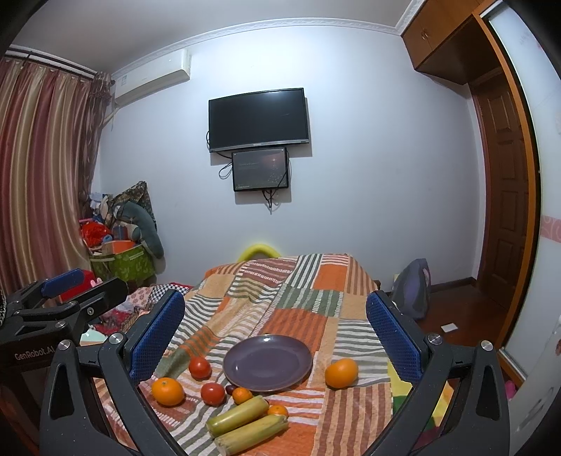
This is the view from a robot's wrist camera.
Q: How far away does the spot at pixel (225, 151) sit from the point where this was shot (m)?
A: 1.52
Q: What's the z-distance of the spot at pixel (237, 131) from the camera (m)?
A: 1.42
Q: Guess how far the spot at pixel (120, 141) is from the lens. Give it in m.
A: 1.59
Q: Say the depth of the spot at pixel (130, 295). Give it in m.
A: 1.06
Q: I need the actual distance from the spot at pixel (130, 295) to the spot at pixel (158, 133), not the on-screen one. Give it in m.
A: 1.35
Q: In this image, which is closer: the spot at pixel (128, 113) or the spot at pixel (273, 279)?
A: spot at pixel (273, 279)
Q: What is the depth value of the spot at pixel (158, 133) (m)?
A: 1.55
